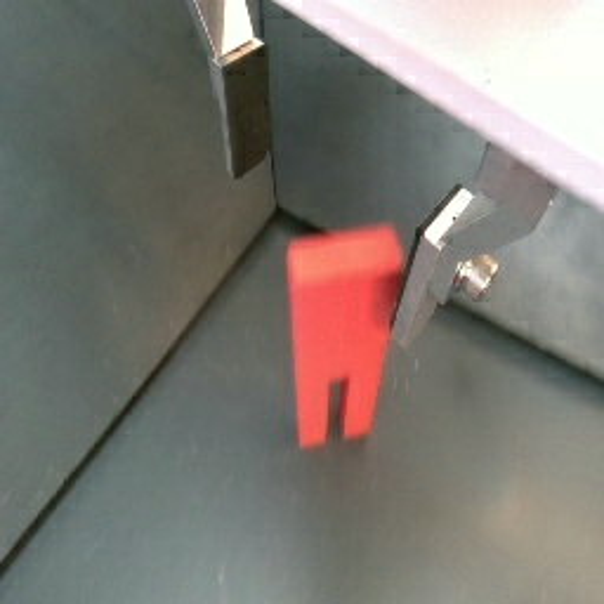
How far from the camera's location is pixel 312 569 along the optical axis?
175 millimetres

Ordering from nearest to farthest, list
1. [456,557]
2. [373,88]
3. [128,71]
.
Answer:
[456,557] < [128,71] < [373,88]

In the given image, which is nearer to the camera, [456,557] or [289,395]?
[456,557]

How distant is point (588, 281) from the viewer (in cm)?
20.8

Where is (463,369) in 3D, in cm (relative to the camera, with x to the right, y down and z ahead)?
(10.3, 3.0, 22.5)

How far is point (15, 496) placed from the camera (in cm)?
17.9

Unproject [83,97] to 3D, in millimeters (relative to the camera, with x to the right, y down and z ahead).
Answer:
(-121, -89, 210)

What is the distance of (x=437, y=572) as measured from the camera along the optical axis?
173 mm

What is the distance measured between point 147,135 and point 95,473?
0.504 feet

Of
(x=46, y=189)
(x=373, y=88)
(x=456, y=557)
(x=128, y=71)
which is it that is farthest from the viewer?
(x=373, y=88)

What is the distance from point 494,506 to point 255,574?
122 mm

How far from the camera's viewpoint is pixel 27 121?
194mm

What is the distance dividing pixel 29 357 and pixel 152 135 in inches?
4.71

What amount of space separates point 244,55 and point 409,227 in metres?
0.169

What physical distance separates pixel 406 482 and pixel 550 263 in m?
0.130

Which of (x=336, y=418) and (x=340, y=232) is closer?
(x=336, y=418)

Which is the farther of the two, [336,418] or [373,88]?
[373,88]

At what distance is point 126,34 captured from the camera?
227 mm

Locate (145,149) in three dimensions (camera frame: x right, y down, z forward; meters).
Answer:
(-0.094, -0.073, 0.230)

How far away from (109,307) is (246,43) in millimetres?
149

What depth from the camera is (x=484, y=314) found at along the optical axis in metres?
0.232

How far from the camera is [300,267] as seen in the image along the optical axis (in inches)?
5.15

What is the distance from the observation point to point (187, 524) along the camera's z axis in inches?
7.38
